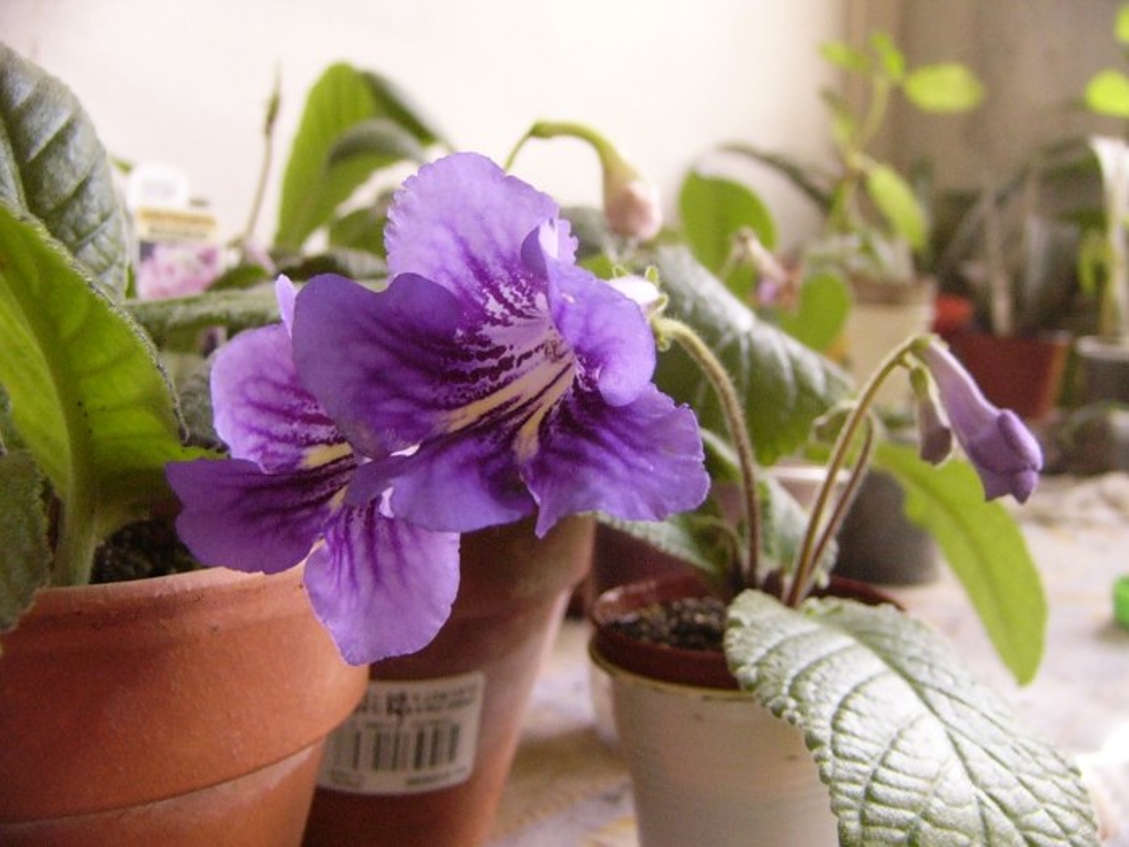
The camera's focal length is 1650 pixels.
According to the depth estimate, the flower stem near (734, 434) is 30.5 cm from the camera.
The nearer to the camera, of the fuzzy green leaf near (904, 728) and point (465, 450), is point (465, 450).
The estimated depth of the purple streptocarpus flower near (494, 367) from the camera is 23.5 cm.
